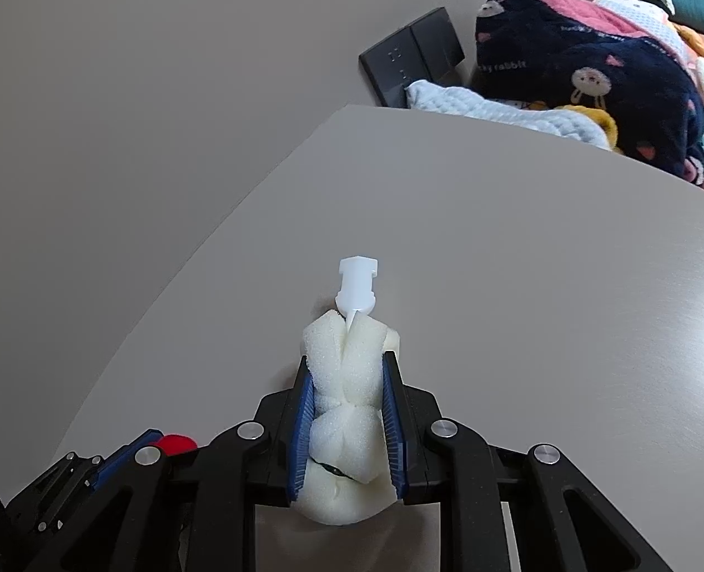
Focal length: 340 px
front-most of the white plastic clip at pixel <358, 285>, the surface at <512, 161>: The white plastic clip at pixel <358, 285>
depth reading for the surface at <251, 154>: 282 mm
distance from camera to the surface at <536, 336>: 130 mm
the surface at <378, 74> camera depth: 318 mm
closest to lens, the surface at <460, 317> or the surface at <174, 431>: The surface at <460, 317>
